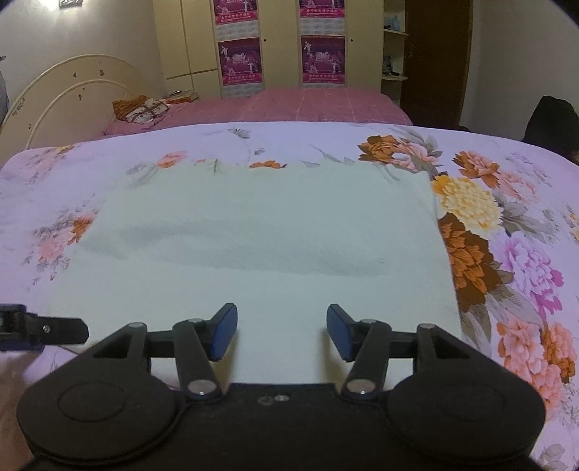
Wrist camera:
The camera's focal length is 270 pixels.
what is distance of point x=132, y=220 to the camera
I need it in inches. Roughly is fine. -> ~11 inches
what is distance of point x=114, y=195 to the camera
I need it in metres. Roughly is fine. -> ~0.34 metres
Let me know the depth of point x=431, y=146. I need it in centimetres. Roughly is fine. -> ~39 centimetres
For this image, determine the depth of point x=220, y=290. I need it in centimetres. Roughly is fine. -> ~21 centimetres
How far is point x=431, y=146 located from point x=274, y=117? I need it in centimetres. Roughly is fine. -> ~105 centimetres
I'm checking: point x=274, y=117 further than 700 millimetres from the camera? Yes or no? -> yes
